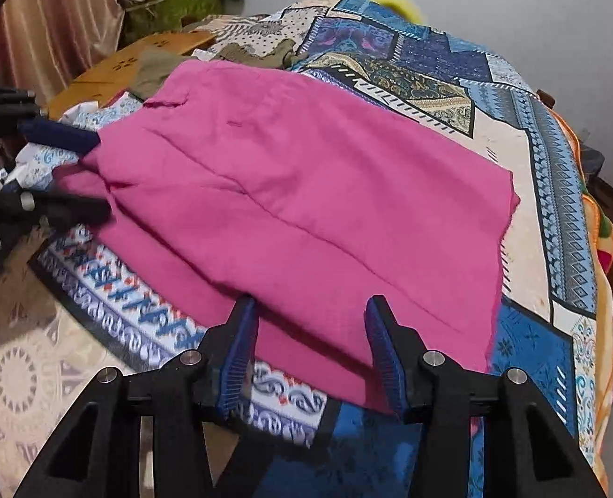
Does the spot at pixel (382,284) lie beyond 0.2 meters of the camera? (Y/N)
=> N
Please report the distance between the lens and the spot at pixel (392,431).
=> That's 11.3 centimeters.
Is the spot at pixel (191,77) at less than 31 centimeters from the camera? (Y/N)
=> Y
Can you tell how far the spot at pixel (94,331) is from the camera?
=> The camera is 9.7 centimeters from the spot at pixel (94,331).
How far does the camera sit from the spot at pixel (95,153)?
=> It's roughly 14.2 centimeters from the lens.
